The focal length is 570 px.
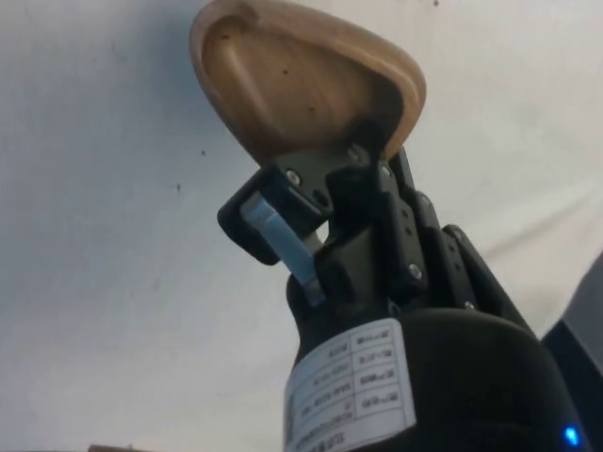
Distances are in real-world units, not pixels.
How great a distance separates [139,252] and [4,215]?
0.083m

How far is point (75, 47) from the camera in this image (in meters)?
0.278

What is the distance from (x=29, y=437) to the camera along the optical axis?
49.2 cm

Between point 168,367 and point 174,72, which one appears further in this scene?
point 168,367

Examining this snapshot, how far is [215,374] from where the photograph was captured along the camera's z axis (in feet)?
1.652

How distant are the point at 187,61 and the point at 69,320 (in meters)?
0.213

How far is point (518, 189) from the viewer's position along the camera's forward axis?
44.1cm

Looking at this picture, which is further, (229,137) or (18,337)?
(18,337)

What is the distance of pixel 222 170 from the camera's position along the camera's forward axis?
352 millimetres

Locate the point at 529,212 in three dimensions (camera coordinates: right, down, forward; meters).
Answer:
(0.182, -0.020, 0.464)

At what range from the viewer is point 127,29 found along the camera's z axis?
27.8 cm

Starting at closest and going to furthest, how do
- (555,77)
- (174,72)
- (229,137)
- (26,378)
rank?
(174,72) → (229,137) → (555,77) → (26,378)

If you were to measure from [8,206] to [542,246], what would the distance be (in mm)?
410

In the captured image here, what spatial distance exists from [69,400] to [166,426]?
102 millimetres

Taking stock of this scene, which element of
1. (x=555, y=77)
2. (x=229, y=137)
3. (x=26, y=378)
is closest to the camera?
(x=229, y=137)

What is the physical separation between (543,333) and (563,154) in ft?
0.750

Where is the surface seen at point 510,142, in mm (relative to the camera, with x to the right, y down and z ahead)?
(145, -66, 403)

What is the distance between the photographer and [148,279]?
0.400 m

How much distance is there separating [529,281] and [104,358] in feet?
1.218

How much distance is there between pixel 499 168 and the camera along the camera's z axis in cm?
41.9

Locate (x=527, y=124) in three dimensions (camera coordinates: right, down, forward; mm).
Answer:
(153, -77, 396)

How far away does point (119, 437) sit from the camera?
20.86 inches

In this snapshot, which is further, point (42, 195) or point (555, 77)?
point (555, 77)
